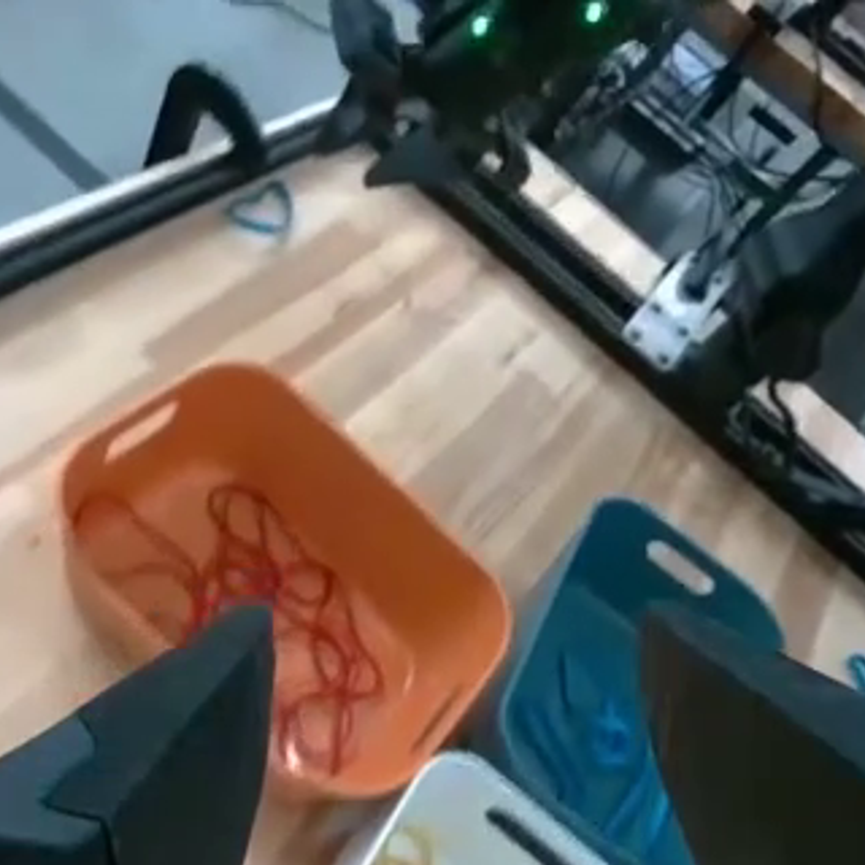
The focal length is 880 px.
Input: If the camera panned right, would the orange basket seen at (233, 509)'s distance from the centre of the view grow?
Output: yes
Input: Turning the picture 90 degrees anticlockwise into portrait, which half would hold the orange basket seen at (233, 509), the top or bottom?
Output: bottom
